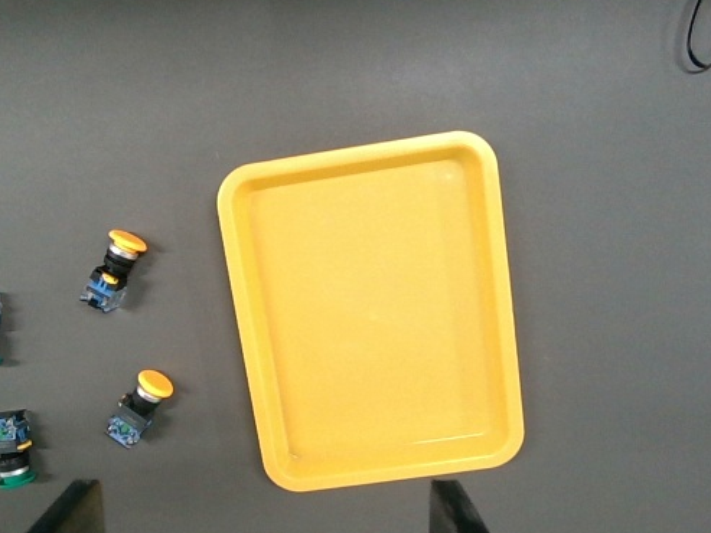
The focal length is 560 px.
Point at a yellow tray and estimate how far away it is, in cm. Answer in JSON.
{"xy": [369, 310], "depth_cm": 56.7}
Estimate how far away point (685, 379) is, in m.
0.562
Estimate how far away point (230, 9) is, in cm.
53.2
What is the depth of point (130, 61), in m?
0.545
